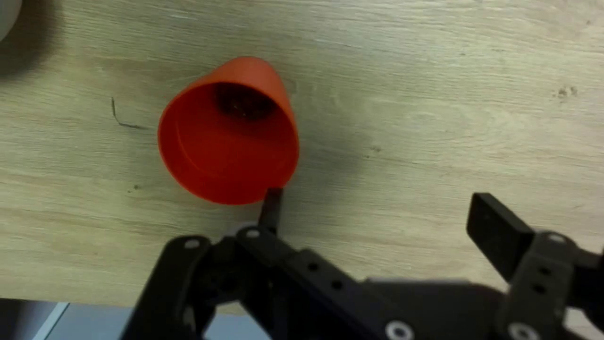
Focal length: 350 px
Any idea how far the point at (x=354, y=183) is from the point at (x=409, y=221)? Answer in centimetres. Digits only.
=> 8.7
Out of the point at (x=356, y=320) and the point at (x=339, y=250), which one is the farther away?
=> point at (x=339, y=250)
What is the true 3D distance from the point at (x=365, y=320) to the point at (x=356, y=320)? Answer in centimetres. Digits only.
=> 0.2
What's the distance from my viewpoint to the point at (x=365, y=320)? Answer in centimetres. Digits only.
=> 7.1
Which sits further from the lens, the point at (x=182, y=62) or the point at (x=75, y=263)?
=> point at (x=75, y=263)
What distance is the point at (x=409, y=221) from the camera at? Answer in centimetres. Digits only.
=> 40.2
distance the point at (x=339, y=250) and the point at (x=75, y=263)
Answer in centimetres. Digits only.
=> 32.1
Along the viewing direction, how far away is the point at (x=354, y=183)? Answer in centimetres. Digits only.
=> 37.3
